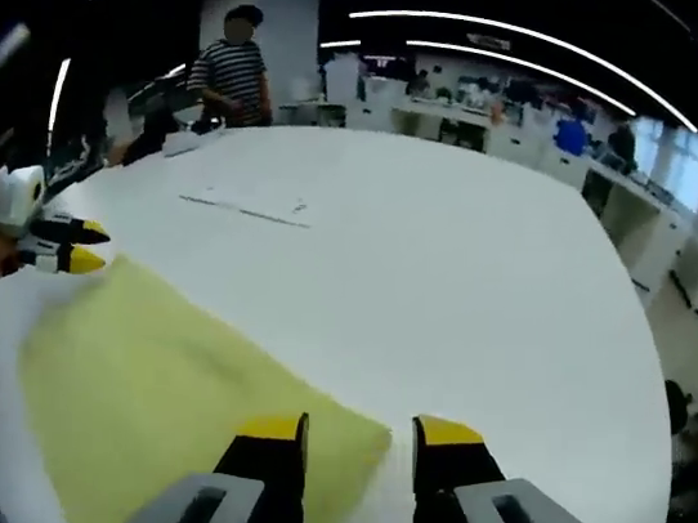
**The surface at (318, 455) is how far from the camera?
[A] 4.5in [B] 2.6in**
[A] 4.5in

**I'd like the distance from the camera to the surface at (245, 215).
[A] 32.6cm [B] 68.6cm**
[A] 32.6cm

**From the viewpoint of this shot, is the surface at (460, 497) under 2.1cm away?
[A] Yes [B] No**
[B] No

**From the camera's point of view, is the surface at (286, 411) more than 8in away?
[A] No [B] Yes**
[A] No

